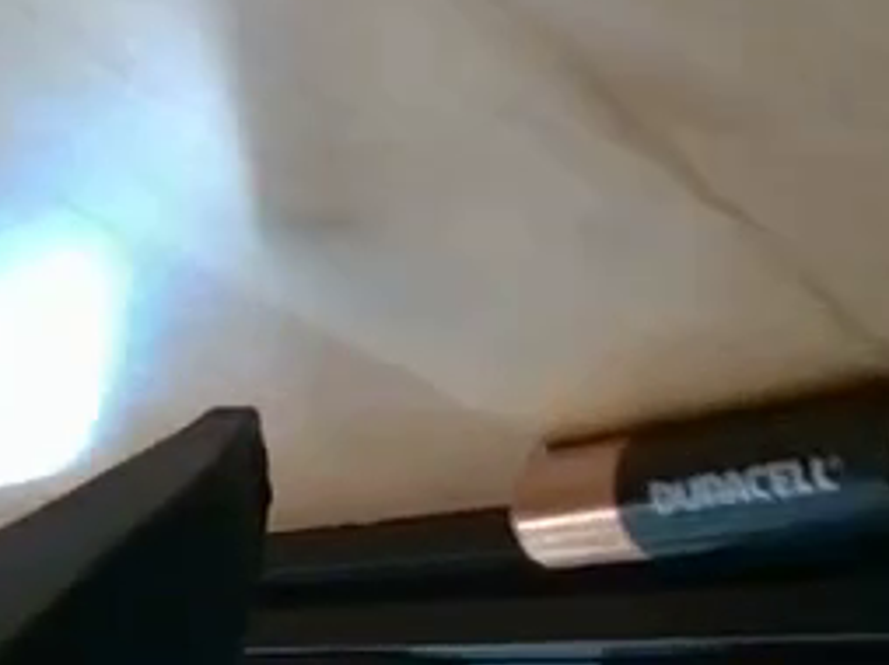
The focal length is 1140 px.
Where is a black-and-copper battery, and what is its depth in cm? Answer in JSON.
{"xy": [778, 474], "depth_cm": 11.7}
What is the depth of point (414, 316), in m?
0.109
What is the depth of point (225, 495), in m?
0.093
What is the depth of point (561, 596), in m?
0.156
